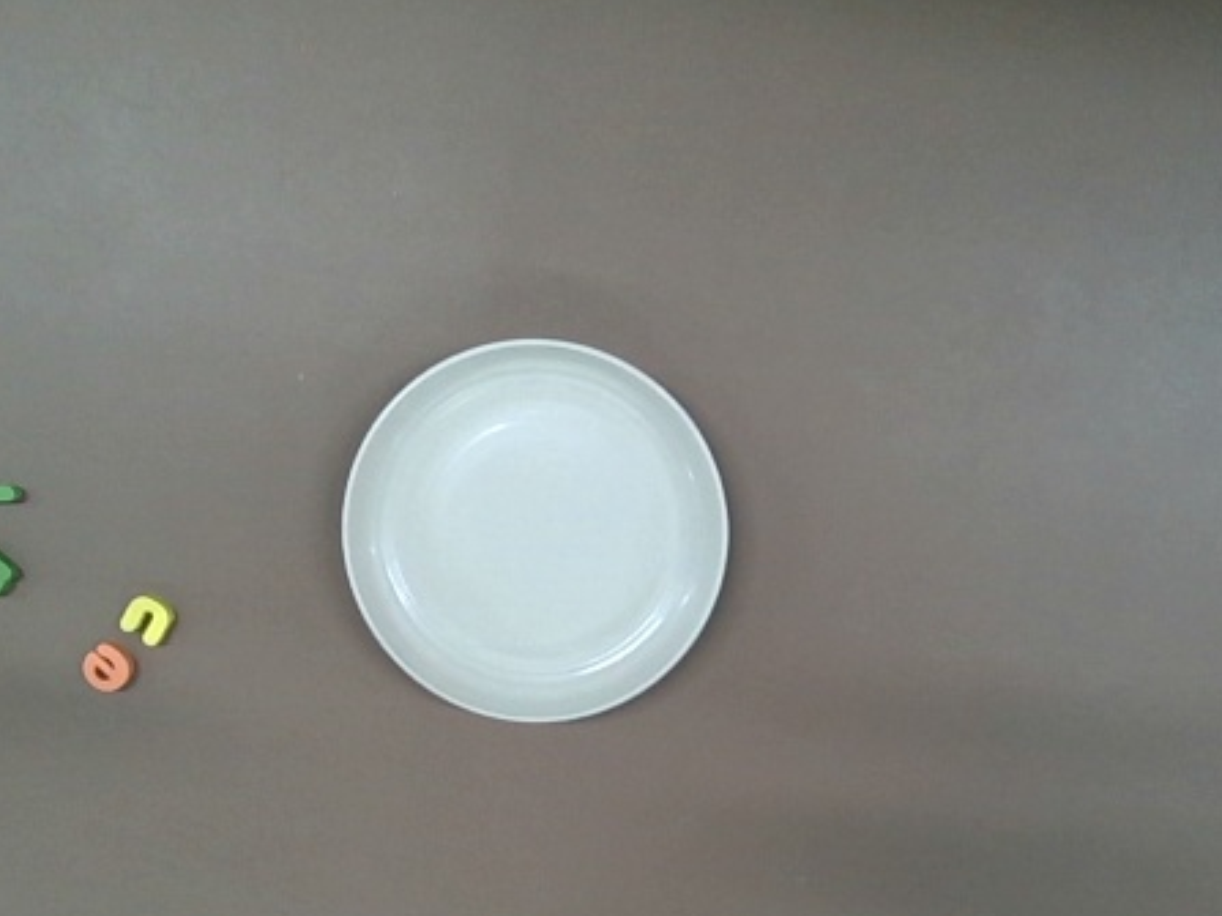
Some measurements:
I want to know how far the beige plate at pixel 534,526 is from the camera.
56.6 cm
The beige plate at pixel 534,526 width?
20.1 cm
